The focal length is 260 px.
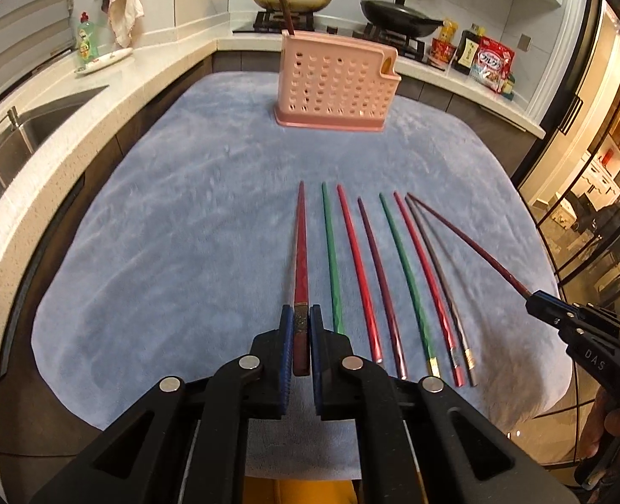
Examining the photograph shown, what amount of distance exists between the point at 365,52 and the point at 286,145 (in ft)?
0.59

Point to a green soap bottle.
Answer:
(86,40)

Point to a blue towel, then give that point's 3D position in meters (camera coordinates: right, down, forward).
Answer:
(182,232), at (-0.126, -0.019, 0.236)

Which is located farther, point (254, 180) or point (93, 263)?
point (254, 180)

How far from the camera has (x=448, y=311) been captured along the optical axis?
23.7 centimetres

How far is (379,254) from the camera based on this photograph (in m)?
0.26

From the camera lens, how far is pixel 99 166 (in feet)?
0.92

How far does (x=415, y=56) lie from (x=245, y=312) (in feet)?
3.41

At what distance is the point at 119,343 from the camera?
16.8cm

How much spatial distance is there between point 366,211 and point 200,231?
18.2 centimetres

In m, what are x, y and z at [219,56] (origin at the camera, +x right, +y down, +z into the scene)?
(-0.278, -0.611, 0.607)

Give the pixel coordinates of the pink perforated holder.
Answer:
(336,88)

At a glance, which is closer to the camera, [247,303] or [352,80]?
[247,303]

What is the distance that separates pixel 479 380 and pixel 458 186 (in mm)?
295

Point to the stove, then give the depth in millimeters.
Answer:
[394, 39], 745 millimeters

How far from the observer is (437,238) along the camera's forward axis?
0.29 m

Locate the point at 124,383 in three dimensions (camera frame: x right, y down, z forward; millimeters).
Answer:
(-150, 109, 152)

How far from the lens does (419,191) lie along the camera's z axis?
0.33 m

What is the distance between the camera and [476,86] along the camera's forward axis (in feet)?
2.32

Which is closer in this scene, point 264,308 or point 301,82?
point 264,308

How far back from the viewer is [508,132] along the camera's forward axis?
0.75 metres
